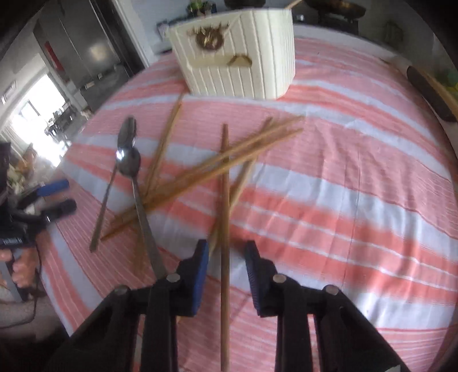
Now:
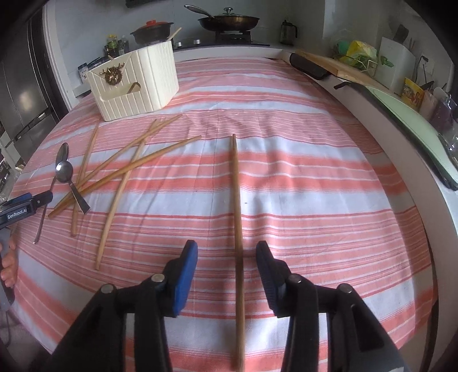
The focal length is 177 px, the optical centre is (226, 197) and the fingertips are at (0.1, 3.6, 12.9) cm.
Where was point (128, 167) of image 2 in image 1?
[230, 193]
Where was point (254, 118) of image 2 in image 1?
[396, 166]
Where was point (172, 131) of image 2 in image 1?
[298, 150]
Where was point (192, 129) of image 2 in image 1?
[327, 157]
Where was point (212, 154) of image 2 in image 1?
[352, 220]
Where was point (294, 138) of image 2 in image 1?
[427, 218]
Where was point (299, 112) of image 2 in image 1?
[431, 170]
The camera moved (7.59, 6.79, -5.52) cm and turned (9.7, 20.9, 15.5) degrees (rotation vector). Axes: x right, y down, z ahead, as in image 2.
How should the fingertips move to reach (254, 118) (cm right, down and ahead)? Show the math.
Match in image 1: (396, 166)
Lens distortion: too large to triangulate
Estimated depth: about 24.0 cm
Right of the camera: about 4.2 cm
Down from the camera: about -11.8 cm
Offset = (right, down, depth) - fingertips = (4.2, -11.8, 24.0) - (0.1, 3.6, 12.9) = (4.1, -15.4, 11.1) cm
Is that point where the fingertips would close? no
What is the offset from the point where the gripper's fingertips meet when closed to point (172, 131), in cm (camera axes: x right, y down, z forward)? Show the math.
Match in image 1: (298, 150)
Lens distortion: too large to triangulate
Estimated depth: about 23.3 cm
Right of the camera: about -7.7 cm
Down from the camera: about -9.5 cm
Offset = (right, down, depth) - fingertips = (-7.7, -9.5, 23.3) - (0.1, 3.6, 12.9) = (-7.8, -13.1, 10.4) cm
Is that point where the fingertips would close? no
